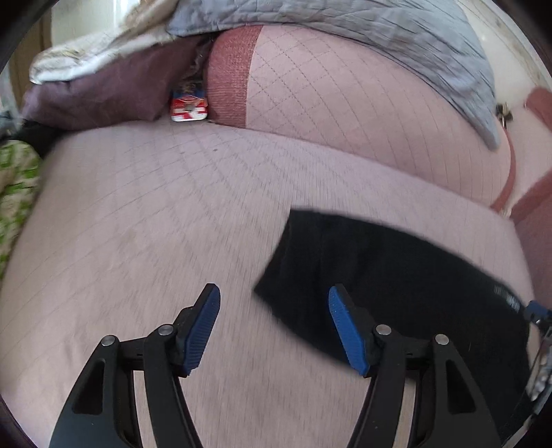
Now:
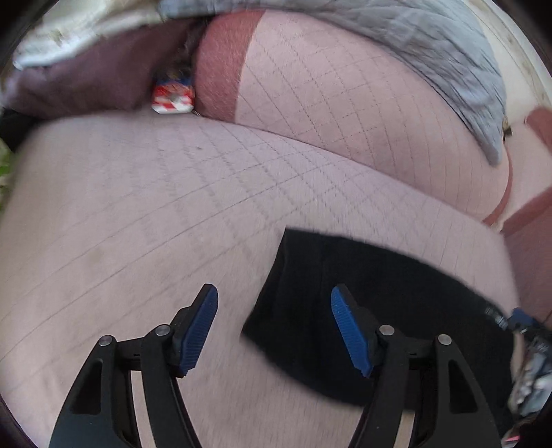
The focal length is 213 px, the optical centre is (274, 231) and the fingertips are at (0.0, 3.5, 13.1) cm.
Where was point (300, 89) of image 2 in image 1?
[300, 94]
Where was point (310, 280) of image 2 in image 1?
[312, 248]
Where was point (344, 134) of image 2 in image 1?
[343, 131]
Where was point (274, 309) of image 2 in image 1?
[280, 274]
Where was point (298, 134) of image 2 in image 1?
[303, 134]
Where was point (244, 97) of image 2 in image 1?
[252, 105]
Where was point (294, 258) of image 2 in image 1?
[297, 233]
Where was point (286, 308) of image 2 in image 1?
[291, 270]
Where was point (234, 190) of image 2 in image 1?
[247, 181]
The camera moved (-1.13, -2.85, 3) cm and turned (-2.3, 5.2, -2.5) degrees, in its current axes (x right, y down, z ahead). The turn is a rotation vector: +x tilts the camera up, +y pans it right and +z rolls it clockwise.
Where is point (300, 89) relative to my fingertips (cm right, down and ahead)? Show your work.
Same point in image 1: (300, 94)
Lens distortion: too large to triangulate
Depth by eye ≈ 24.6 cm
Right of the camera ≈ 3.6 cm
Down from the camera ≈ -19.8 cm
Offset = (right, down, depth) − fingertips = (3.6, -19.8, 24.6) − (0.0, 3.5, 13.1) = (3.6, -23.3, 11.5) cm
Would the fingertips close on that exact spot? no
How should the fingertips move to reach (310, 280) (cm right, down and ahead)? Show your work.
Same point in image 1: (312, 248)
Lens distortion: small
With the camera's turn undone = (312, 248) rotated by (2.3, -5.2, 2.5) degrees = (292, 240)
Shift in y = 240 − 280 = -40 px
Pixels from centre = 240 − 231 = 9 px
Depth = (focal length × move down − pixels from centre × move ahead) / shift = (213 × (-2.85) − 9 × 3) / (-40) = (-607.05 − 27) / (-40) = -634.05 / (-40) = 15.9 cm
Right of the camera = (x − centre x) × depth / focal length = (310 − 274) × 15.9 / 213 = 2.7 cm
Down from the camera = (y − centre y) × depth / focal length = (280 − 231) × 15.9 / 213 = 3.7 cm
Offset = (right, down, depth) − fingertips = (2.7, 3.7, 15.9) − (0.0, 3.5, 13.1) = (2.7, 0.2, 2.8) cm
Would the fingertips close on that exact spot? no
